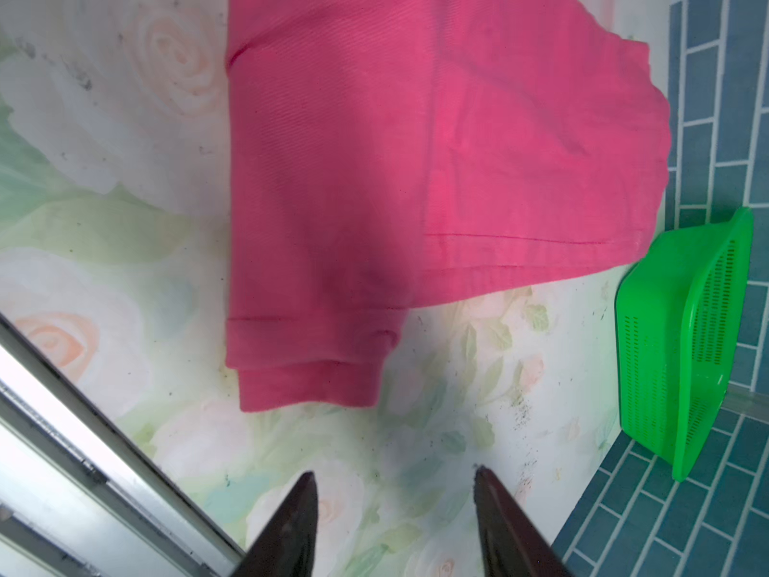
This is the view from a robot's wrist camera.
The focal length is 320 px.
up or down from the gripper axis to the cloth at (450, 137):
up
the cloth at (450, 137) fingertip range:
8.0 inches
